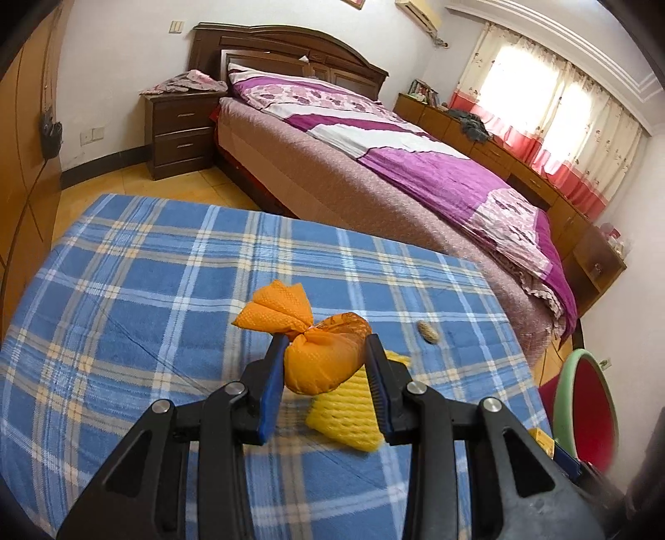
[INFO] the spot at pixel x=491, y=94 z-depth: 208.9cm
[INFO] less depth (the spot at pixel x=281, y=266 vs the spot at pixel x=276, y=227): the spot at pixel x=281, y=266
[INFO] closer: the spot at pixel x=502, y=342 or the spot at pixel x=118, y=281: the spot at pixel x=118, y=281
